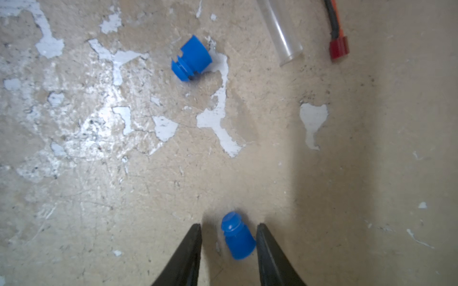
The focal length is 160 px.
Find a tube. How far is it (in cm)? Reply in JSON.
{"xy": [277, 19], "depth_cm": 10.2}
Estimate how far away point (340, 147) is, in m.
0.113
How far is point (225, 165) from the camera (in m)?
0.103
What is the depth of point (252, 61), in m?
0.103
